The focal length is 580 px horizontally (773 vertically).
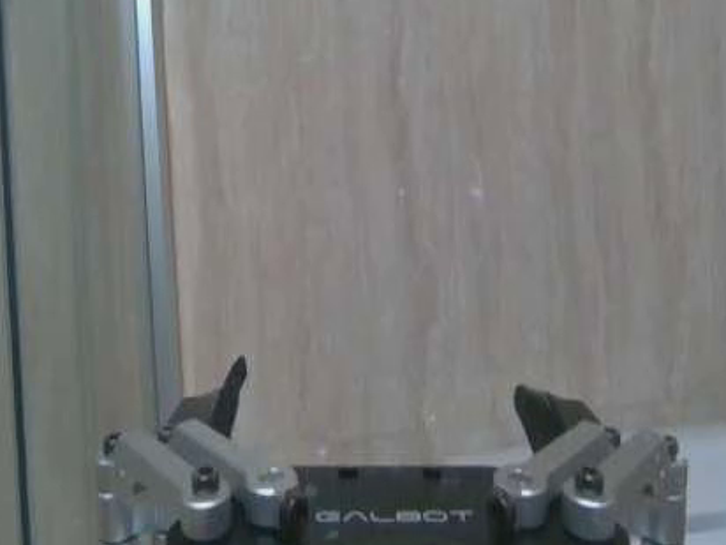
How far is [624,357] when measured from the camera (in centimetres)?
91.4

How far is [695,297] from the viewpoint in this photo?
3.008ft

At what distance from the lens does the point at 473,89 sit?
897mm

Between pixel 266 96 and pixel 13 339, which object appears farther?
pixel 266 96

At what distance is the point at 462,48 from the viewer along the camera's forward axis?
0.896m

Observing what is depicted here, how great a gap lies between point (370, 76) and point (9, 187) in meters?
0.551

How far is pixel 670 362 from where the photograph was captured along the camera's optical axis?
91.6cm

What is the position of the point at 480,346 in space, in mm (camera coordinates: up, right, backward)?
(-85, 180, -904)

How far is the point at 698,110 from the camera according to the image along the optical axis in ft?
2.991

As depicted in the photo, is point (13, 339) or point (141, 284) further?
point (141, 284)

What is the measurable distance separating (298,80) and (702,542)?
0.687 meters

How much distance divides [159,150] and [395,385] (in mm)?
443

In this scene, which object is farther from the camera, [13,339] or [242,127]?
[242,127]

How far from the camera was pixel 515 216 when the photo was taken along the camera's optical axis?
35.63 inches

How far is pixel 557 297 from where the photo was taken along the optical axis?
35.82 inches

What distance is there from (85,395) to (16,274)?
0.157 metres

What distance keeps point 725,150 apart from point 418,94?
1.644 ft

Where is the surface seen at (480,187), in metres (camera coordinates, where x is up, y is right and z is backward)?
(0.102, 0.182, -0.901)

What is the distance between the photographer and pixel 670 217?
0.914 m

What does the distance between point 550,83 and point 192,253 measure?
0.600m

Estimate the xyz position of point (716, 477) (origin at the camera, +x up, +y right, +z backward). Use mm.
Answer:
(-178, 412, -682)
